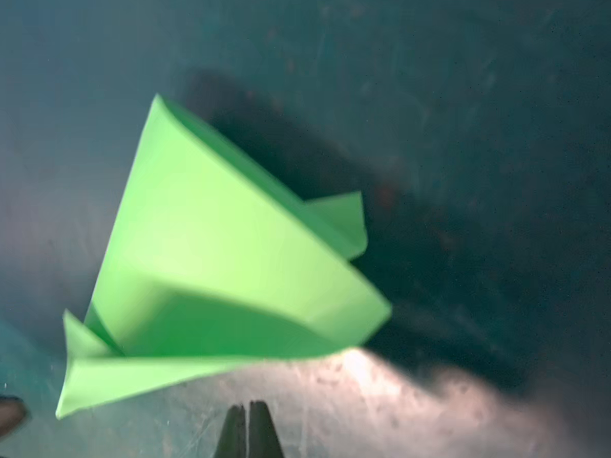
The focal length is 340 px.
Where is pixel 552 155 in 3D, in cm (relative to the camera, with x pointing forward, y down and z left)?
(9.3, -1.6, -5.5)

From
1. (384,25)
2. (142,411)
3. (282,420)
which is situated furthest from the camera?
(142,411)

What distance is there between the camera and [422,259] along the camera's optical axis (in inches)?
4.18

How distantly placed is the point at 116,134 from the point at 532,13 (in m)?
0.14

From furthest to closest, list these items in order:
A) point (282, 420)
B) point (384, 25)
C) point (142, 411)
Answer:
point (142, 411) → point (282, 420) → point (384, 25)

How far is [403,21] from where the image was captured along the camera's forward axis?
0.10 metres

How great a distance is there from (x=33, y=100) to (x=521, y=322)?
0.701 feet

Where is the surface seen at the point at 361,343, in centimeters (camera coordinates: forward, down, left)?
(11.7, 3.4, -1.7)

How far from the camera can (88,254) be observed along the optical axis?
0.16 meters

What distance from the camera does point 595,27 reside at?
0.09 m

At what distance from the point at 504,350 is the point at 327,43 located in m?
0.09

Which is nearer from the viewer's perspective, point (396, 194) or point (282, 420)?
point (396, 194)

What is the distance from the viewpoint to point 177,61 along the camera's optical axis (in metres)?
0.12

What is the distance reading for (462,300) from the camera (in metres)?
0.10

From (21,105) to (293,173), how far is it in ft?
0.51

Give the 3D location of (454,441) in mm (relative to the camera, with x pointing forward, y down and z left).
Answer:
(113, 59, -42)

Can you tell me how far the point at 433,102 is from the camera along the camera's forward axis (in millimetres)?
98

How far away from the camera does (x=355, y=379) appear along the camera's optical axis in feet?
0.39

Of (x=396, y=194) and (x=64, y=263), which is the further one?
(x=64, y=263)

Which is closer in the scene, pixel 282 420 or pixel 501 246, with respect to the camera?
pixel 501 246

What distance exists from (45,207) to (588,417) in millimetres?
222

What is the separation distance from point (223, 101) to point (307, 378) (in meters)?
0.10

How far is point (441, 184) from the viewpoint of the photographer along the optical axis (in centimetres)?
10.1
